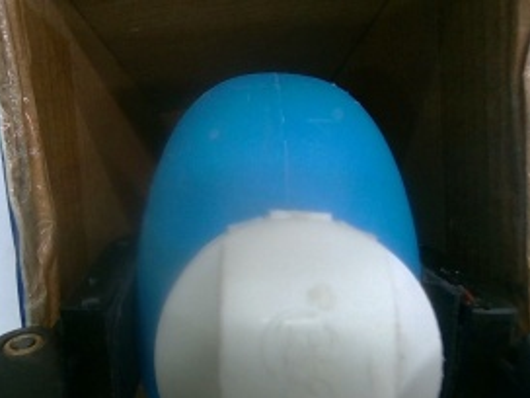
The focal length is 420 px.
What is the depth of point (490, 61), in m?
0.083
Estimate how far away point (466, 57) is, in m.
0.076
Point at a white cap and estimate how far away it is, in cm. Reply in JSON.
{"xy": [301, 346], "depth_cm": 5.5}
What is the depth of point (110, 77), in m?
0.116
